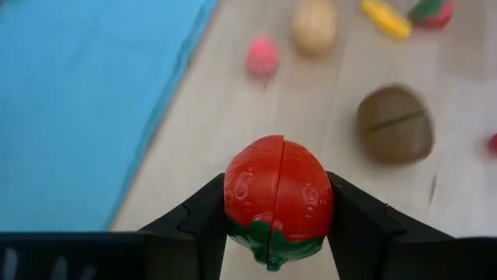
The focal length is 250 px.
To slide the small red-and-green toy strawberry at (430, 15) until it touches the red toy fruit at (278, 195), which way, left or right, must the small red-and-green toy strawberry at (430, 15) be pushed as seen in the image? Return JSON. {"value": "left"}
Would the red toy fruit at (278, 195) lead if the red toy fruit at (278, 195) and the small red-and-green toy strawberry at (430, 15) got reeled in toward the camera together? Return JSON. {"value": "yes"}
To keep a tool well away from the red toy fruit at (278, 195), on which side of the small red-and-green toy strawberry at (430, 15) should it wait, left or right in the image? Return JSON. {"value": "right"}
